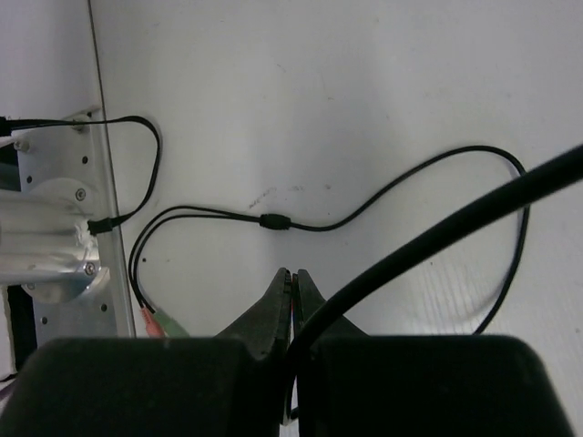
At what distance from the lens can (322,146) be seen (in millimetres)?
243

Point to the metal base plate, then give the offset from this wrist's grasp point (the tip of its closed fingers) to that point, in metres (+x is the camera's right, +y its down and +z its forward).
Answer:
(56,157), offset (-0.194, -0.075, 0.142)

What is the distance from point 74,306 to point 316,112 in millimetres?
237

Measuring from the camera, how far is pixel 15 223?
225 millimetres

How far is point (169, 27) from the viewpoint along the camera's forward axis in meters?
0.285

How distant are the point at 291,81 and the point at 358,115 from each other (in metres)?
0.055

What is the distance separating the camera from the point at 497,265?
208 mm

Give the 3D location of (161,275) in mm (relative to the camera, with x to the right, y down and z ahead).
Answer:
(-101, 41, 269)

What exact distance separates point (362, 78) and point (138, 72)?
18.2cm

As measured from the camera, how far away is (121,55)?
296 mm

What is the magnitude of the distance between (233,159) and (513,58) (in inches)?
7.49

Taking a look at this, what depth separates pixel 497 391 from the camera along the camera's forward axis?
0.031 meters

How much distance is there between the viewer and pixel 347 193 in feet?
0.772

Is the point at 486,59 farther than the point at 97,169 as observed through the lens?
No

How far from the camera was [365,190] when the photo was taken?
0.762ft

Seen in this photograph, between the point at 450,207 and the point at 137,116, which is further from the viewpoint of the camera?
the point at 137,116

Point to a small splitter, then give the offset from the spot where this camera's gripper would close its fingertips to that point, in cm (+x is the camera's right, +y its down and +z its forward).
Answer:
[273, 220], offset (-1.3, -2.3, 9.7)

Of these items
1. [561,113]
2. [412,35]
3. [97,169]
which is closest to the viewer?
[561,113]

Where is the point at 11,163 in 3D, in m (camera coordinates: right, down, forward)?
(-0.250, -0.051, 0.311)
